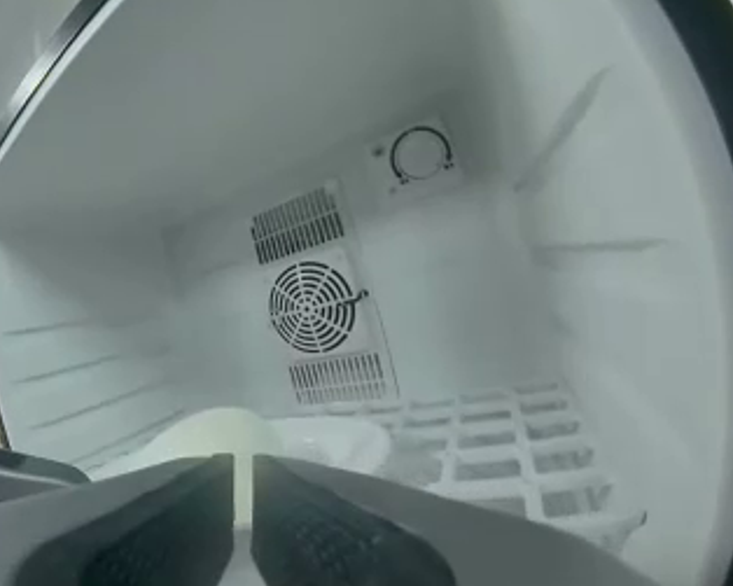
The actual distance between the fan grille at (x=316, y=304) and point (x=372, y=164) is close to 12 cm.
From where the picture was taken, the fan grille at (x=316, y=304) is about 30 cm away.
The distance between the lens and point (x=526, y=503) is 13 cm.
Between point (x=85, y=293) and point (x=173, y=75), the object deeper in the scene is point (x=85, y=293).
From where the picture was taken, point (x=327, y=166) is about 29 cm away.
